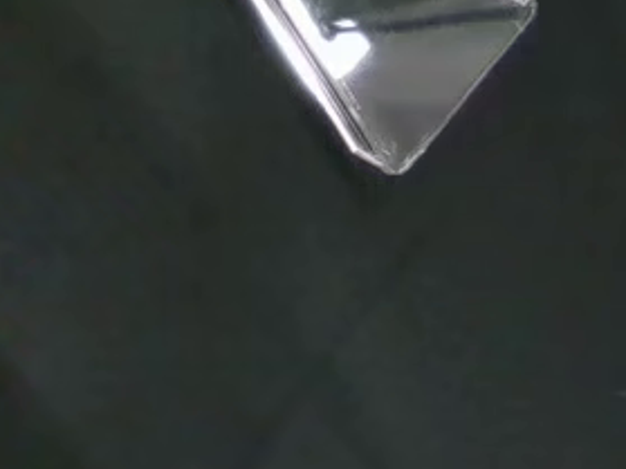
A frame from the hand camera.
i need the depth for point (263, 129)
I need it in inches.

It's 15.6 in away.

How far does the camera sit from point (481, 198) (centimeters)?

Looks like 45.5 cm.

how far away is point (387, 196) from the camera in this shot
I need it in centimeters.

About 42.7 cm from the camera.

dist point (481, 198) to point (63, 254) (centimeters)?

15.6 cm

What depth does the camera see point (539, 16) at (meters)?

0.477 m, roughly.

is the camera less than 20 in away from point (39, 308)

yes

